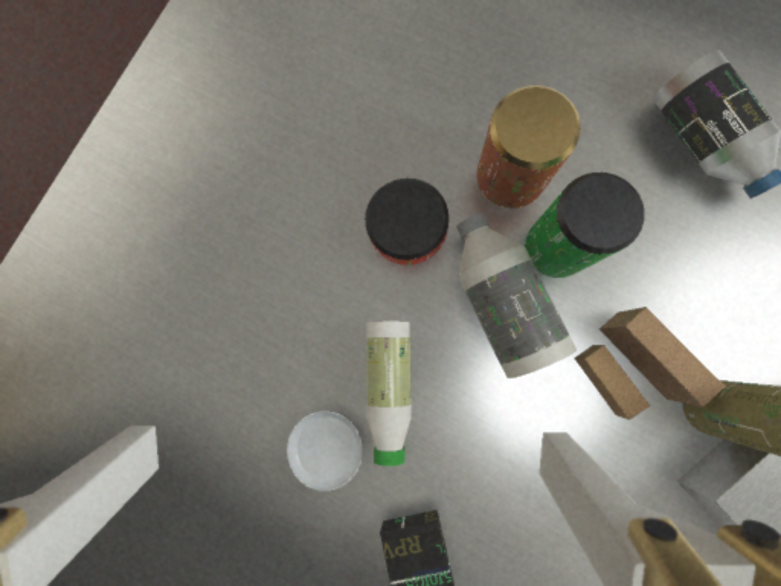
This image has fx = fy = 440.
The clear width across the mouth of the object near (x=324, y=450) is 0.074m.
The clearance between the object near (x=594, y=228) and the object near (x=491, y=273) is 0.008m.
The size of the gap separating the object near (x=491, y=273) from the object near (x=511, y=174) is 0.025m.
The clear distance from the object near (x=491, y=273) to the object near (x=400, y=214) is 0.008m.
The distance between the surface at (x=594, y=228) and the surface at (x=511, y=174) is 0.087m.
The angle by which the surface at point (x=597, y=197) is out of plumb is 90 degrees.
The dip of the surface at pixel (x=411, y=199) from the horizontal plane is 0 degrees.
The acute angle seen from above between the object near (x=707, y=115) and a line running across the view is 61 degrees.
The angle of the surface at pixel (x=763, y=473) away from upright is 90 degrees.
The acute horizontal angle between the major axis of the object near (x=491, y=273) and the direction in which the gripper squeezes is 65 degrees.
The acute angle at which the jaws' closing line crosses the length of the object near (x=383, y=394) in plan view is 89 degrees.
